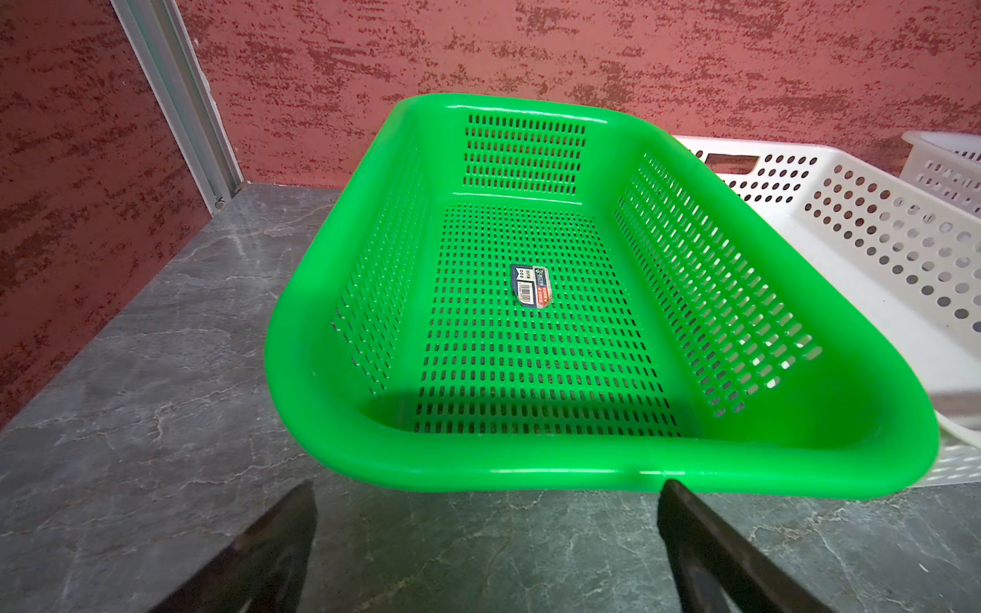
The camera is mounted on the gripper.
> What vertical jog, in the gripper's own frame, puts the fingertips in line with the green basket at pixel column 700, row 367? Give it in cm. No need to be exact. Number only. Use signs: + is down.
5
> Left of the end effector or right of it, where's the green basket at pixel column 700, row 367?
right
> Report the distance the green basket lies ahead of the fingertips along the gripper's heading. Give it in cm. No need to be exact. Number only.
12
